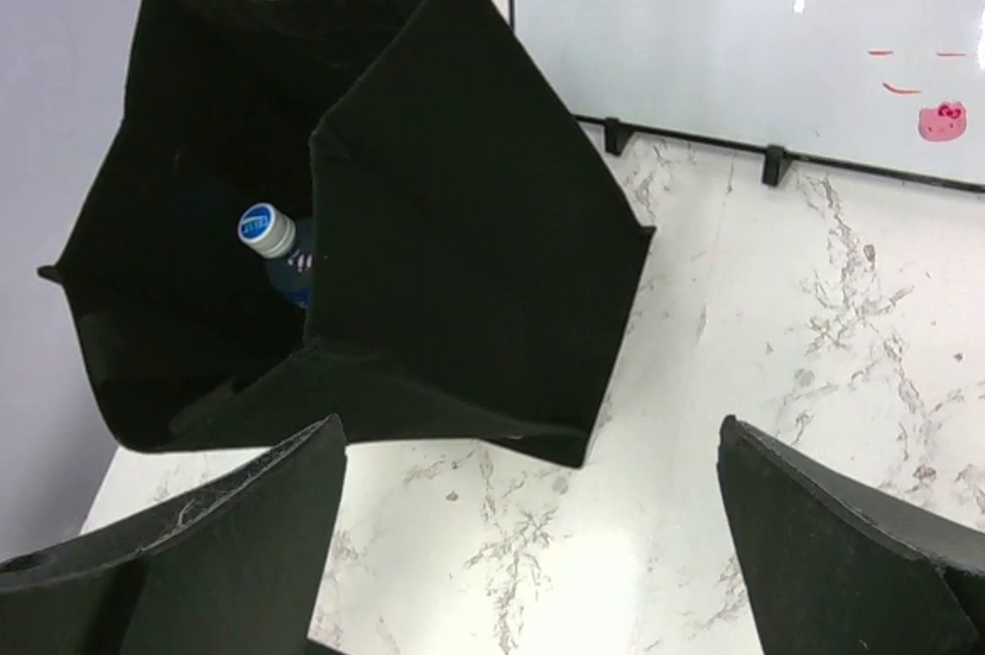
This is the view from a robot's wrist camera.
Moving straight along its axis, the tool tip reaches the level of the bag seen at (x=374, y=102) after 20.0 centimetres.
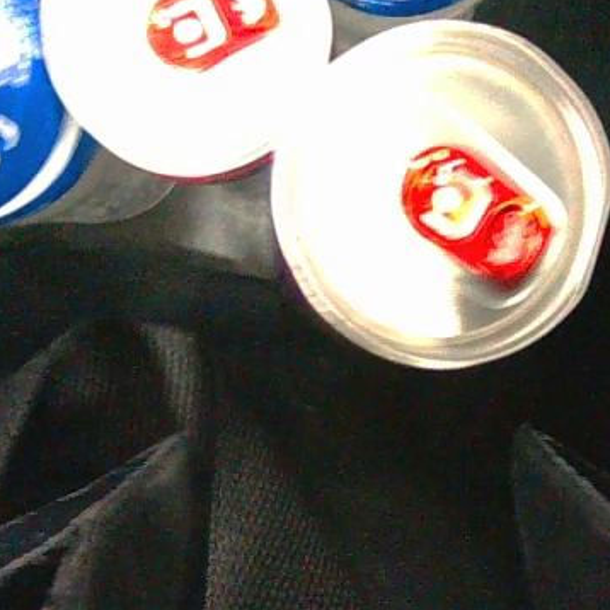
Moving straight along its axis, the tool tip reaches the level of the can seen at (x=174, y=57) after 4.0 centimetres.
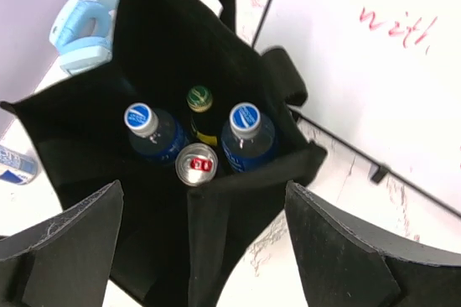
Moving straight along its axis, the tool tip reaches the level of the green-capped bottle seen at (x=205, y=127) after 20.0 centimetres.
